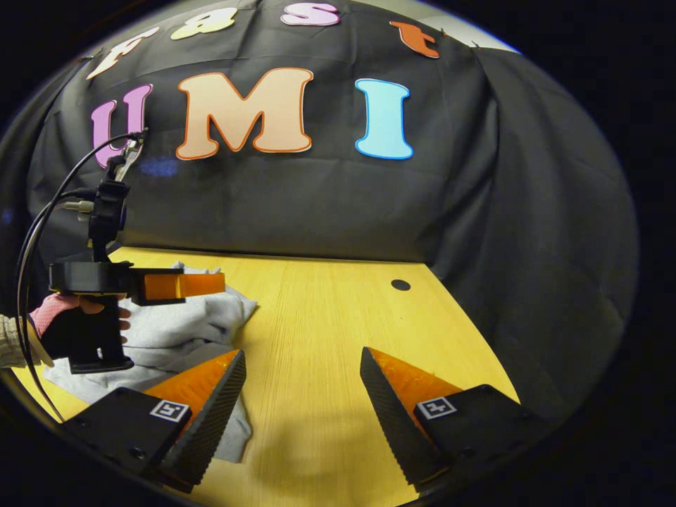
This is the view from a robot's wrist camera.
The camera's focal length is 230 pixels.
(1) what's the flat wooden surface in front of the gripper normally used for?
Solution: putting things on to work
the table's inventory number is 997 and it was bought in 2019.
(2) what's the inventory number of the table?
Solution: 997
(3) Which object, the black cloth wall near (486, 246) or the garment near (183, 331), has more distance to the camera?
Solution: the black cloth wall
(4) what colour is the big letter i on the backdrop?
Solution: light blue
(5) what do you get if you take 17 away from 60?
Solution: 60 minus 17 is 43.
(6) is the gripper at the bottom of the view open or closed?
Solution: the gripper is open.
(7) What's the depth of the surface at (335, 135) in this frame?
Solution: 56.1 cm
